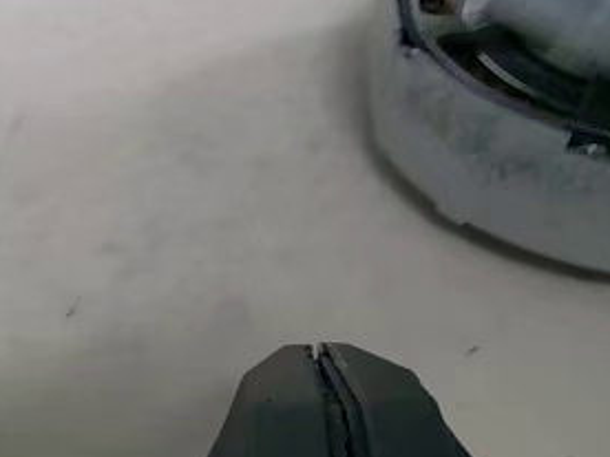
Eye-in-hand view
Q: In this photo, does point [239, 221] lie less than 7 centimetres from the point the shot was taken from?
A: No
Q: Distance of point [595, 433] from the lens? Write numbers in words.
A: Twelve centimetres
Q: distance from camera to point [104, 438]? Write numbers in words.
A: Eleven centimetres
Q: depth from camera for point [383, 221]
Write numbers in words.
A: Fourteen centimetres
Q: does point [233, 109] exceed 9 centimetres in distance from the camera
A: Yes
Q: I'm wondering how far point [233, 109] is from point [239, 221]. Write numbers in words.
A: Three centimetres
